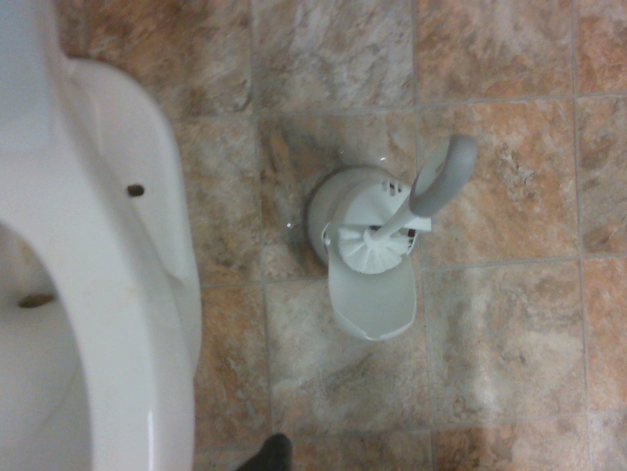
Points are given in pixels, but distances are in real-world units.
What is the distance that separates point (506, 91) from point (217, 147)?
0.371 meters

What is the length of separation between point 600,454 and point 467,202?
1.209ft

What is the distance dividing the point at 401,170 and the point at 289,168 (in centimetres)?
14.2

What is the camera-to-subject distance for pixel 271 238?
745mm

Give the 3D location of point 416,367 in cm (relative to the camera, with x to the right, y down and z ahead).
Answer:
(12.9, 17.7, 75.7)

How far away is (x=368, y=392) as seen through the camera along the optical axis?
2.468ft

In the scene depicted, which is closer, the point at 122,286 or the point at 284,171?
the point at 122,286

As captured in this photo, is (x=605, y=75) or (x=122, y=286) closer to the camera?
(x=122, y=286)

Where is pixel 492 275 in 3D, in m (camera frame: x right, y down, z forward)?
(0.225, 0.060, 0.759)

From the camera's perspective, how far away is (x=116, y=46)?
28.76 inches

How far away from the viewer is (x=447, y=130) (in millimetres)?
762

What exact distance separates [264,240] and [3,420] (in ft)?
1.113

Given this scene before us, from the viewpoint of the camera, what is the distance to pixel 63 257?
363 mm

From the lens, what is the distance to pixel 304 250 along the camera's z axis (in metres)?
0.749

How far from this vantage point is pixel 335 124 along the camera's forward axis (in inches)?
29.55

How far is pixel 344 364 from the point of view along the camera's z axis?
2.463 feet
